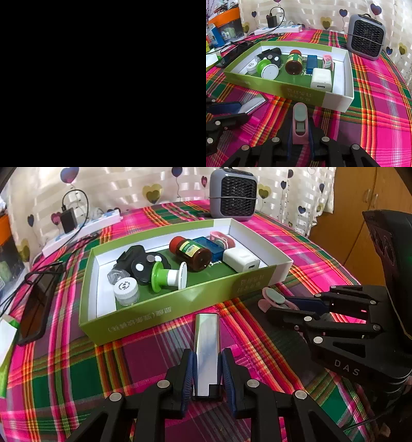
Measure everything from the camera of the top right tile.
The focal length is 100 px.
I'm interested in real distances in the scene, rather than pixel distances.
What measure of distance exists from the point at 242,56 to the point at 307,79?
0.168 meters

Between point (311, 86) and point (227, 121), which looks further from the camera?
point (311, 86)

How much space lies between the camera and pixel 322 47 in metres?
0.224

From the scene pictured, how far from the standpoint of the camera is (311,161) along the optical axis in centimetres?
8.7

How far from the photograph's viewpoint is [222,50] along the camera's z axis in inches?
13.17

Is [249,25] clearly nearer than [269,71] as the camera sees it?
No

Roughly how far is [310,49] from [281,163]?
23.3cm

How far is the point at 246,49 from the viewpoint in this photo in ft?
0.960

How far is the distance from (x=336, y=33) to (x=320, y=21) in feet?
0.347

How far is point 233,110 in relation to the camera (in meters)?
0.118

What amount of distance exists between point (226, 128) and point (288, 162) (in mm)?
85

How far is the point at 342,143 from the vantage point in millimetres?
104

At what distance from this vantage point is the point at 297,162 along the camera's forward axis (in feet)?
0.281

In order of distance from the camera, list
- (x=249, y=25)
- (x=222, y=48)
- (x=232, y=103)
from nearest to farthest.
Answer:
(x=232, y=103), (x=222, y=48), (x=249, y=25)

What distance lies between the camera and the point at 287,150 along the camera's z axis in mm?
62

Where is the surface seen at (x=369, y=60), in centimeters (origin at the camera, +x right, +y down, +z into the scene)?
(19.3, -7.6, 26.7)

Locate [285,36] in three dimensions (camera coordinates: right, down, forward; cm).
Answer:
(-8.9, -19.2, 36.4)

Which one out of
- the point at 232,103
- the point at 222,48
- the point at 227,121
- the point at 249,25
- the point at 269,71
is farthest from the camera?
the point at 249,25

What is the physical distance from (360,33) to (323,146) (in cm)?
28.7

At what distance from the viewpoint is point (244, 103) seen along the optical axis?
5.46 inches

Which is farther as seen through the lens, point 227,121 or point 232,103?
point 232,103

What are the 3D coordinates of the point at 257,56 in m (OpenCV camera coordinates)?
(-0.117, -0.065, 0.203)

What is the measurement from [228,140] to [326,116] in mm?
151
